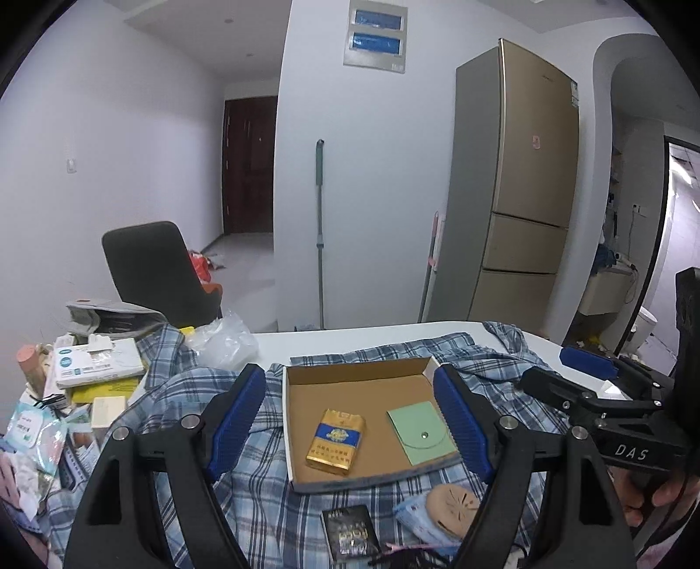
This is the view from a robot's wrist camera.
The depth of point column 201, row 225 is 299 cm.
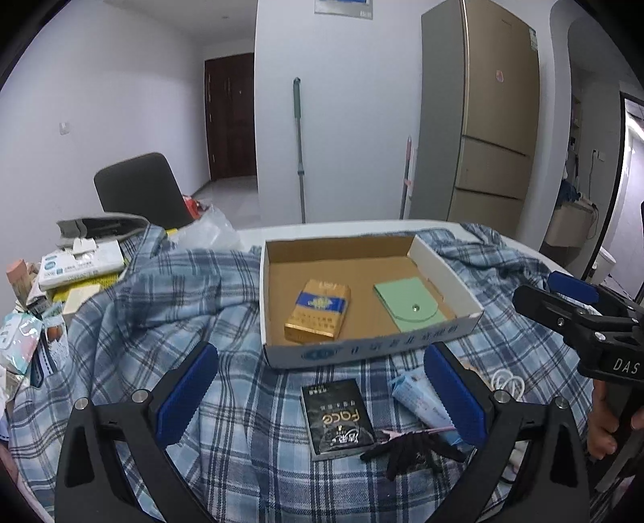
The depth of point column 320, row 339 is 24 cm.
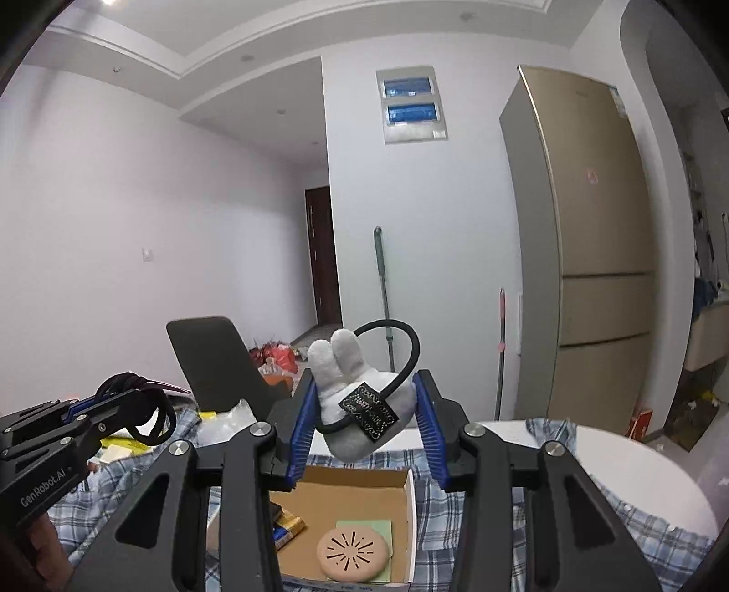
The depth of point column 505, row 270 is 127 cm.
